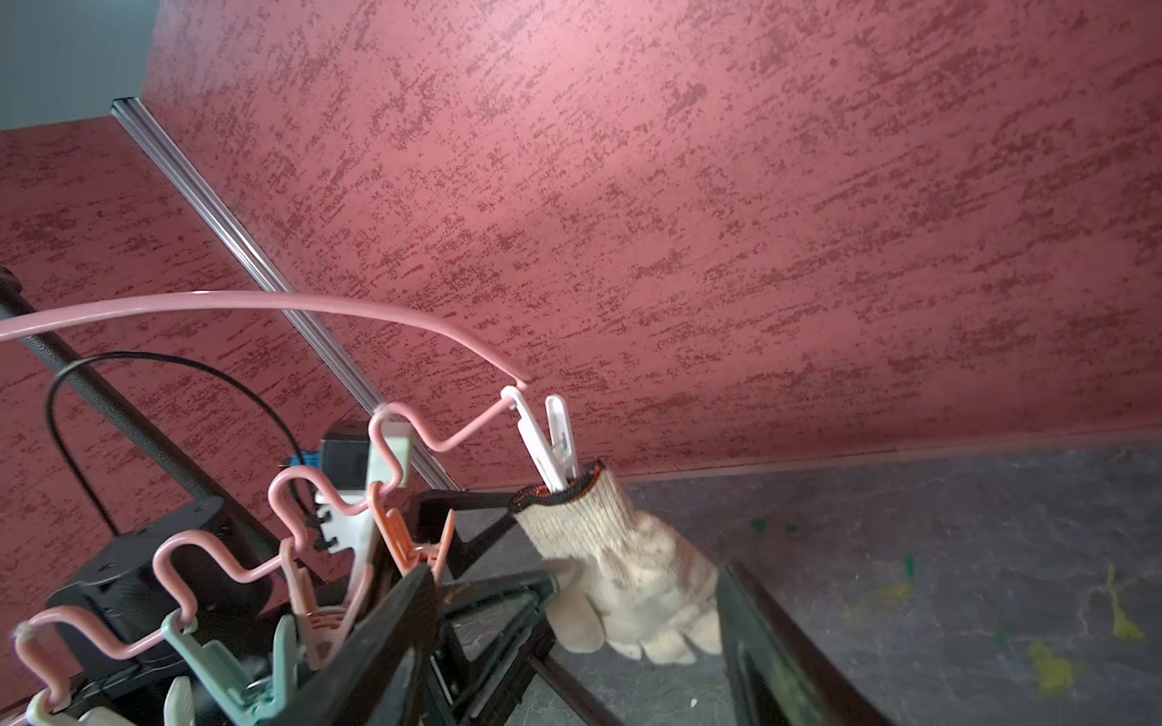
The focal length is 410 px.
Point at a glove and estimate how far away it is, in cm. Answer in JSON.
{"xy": [635, 578], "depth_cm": 22.9}
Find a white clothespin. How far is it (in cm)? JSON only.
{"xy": [551, 475], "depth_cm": 23.9}
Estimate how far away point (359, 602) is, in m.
0.225
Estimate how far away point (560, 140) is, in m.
0.465
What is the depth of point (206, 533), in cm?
20.9
